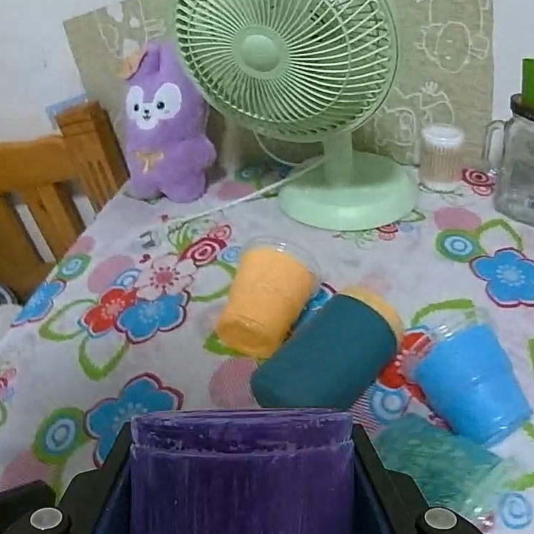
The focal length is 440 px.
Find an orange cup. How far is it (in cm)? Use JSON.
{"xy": [266, 303], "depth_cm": 33.7}
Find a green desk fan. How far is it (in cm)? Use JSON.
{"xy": [287, 73], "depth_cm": 32.2}
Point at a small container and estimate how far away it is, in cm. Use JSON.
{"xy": [441, 154], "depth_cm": 45.9}
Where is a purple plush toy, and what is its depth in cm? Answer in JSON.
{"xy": [168, 121], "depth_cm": 51.5}
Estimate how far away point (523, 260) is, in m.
0.39
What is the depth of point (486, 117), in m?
0.47
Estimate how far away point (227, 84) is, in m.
0.36
